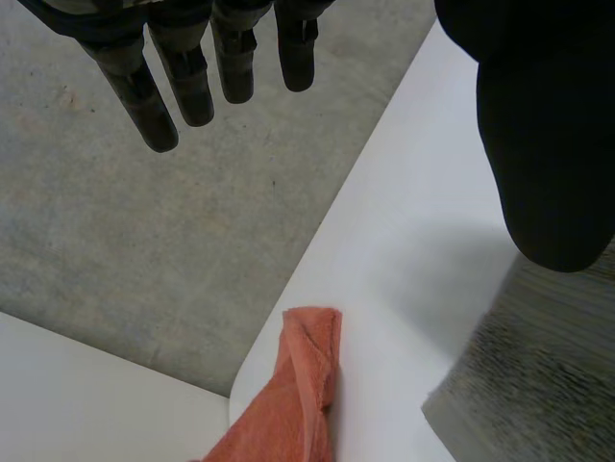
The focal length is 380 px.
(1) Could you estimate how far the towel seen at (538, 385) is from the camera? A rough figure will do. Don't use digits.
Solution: One hundred seventy-five millimetres.
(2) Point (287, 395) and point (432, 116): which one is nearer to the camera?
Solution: Point (287, 395).
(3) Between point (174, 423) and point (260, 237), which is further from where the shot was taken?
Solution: Point (260, 237).
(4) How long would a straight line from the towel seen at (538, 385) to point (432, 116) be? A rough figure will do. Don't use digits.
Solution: Three hundred twenty-two millimetres.
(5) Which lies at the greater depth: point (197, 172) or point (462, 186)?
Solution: Point (197, 172).
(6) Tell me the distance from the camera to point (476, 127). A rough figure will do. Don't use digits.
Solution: Three hundred thirty-one millimetres.
